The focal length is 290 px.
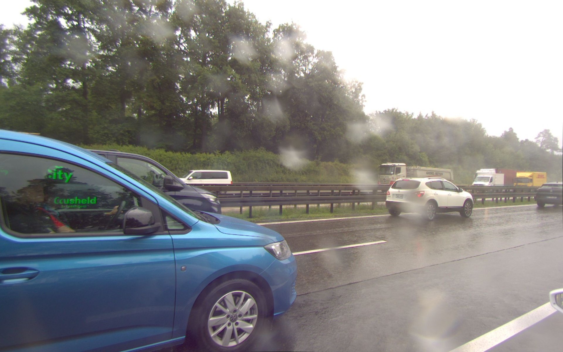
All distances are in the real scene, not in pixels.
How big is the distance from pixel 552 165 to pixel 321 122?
46507 mm

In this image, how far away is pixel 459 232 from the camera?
1175 centimetres

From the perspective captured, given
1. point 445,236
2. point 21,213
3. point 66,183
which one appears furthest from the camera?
point 445,236

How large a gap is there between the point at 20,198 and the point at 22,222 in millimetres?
1267

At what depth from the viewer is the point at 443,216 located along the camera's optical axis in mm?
11752

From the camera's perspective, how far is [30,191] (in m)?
1.83

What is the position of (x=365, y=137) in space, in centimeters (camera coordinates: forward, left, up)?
(7248, -2055, 986)

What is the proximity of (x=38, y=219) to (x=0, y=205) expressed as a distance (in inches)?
11.9

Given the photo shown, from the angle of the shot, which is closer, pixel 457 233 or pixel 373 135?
pixel 457 233

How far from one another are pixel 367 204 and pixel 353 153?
52403 mm

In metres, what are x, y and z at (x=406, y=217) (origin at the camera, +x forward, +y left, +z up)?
(10.76, -4.59, -1.42)

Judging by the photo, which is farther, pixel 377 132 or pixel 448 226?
pixel 377 132

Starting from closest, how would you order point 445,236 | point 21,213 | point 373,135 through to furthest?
point 21,213
point 445,236
point 373,135

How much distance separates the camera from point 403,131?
71.4m

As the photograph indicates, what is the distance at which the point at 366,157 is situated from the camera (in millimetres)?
67840

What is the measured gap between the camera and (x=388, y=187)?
37.1 ft

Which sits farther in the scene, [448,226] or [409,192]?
[448,226]

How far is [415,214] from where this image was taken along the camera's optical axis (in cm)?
1065

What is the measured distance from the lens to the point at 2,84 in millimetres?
35547

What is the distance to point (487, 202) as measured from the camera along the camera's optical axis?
18.9 m

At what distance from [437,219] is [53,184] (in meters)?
11.8

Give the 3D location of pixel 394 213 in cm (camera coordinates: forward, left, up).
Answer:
(1108, -425, -132)

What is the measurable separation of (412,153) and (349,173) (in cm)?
2844
